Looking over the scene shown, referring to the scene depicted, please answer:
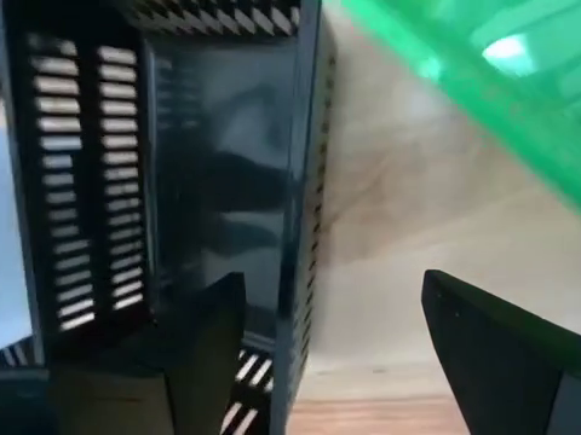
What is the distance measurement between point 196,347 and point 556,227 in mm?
111

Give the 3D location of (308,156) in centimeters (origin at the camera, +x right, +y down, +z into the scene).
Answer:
(0.5, -1.6, 10.4)

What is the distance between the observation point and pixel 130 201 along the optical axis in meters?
0.167

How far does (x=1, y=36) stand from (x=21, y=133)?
0.091ft

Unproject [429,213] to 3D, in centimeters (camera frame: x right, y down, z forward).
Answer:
(4.7, -0.1, 13.3)

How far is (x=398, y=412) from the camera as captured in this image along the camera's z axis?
0.154 m

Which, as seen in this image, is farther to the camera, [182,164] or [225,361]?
[182,164]

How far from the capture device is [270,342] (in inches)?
6.65

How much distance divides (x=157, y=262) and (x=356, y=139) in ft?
0.355

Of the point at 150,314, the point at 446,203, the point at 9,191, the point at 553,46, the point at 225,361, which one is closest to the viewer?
the point at 225,361

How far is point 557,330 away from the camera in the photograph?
2.72 inches

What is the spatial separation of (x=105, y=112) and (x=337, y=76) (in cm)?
8.8

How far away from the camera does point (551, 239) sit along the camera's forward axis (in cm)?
11.9

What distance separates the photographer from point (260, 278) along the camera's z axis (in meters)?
0.166

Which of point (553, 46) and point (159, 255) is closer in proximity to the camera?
point (553, 46)

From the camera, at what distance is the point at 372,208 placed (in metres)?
0.141

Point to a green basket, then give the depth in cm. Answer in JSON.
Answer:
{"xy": [535, 110], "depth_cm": 10.8}

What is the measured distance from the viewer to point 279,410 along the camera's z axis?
4.62 inches
